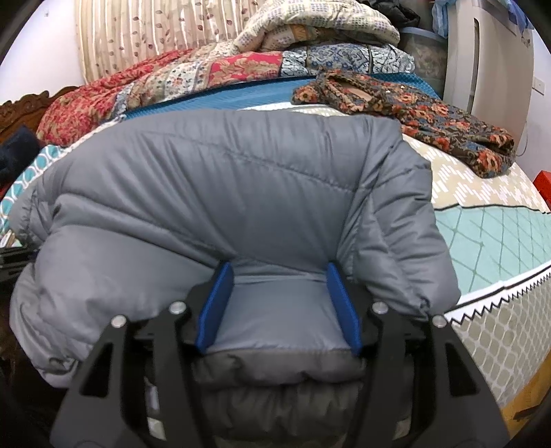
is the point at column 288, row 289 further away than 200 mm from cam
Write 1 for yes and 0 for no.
0
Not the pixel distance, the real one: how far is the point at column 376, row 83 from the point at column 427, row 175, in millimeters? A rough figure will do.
405 mm
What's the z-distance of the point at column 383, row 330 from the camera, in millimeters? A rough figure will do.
61 mm
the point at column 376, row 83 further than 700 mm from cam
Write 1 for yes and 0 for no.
0
